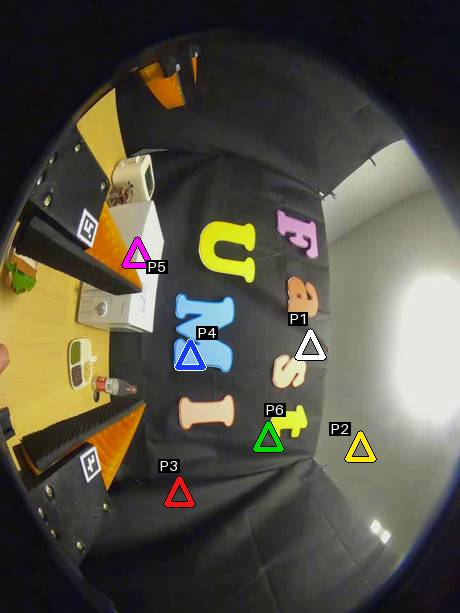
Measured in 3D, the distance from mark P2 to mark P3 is 225 cm.
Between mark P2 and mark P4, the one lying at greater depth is mark P2.
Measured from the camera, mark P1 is 108 cm away.
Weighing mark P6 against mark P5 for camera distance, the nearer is mark P5.
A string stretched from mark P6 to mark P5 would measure 110 cm.
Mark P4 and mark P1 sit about 76 cm from each other.
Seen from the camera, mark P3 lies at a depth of 61 cm.
